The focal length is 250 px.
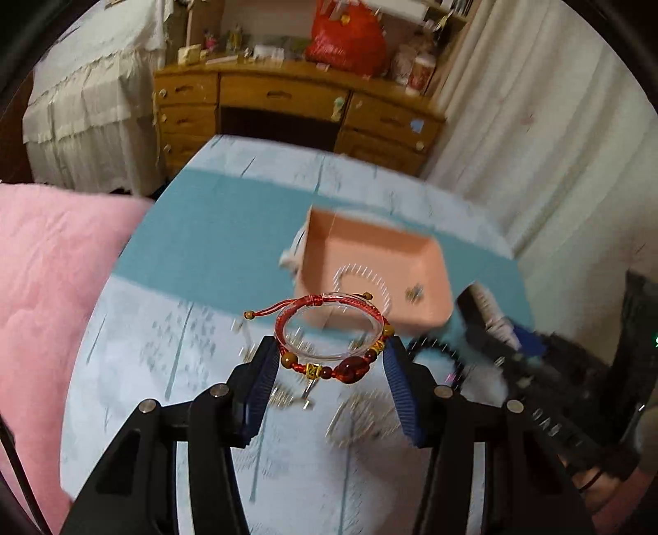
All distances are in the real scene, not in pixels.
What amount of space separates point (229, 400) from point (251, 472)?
0.175 m

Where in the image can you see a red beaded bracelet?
(329, 358)

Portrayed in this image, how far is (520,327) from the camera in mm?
162

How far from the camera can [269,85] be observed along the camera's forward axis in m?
0.679

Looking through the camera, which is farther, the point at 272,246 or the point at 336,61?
the point at 336,61

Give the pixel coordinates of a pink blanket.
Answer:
(45, 272)

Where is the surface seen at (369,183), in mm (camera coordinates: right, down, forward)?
(76, -172, 430)

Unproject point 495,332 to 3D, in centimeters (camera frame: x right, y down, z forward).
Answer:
(13.9, 4.4, 17.3)

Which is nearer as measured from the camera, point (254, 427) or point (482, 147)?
point (254, 427)

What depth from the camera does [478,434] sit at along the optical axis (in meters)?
0.059

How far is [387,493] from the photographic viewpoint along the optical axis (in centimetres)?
18.2

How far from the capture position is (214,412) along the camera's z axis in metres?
0.064

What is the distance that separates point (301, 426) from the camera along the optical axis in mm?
209

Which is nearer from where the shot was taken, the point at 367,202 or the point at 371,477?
the point at 371,477

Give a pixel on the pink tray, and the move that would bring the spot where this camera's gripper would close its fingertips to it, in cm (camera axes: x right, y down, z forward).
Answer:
(420, 251), offset (13.1, -7.4, 20.9)

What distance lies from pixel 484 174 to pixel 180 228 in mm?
668

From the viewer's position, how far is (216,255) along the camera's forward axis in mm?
287

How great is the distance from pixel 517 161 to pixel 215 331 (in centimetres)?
67.9

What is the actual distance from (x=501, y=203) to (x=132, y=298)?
72.6 cm

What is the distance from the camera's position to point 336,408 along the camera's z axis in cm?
22.5

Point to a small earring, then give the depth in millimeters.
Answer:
(415, 293), 317 millimeters
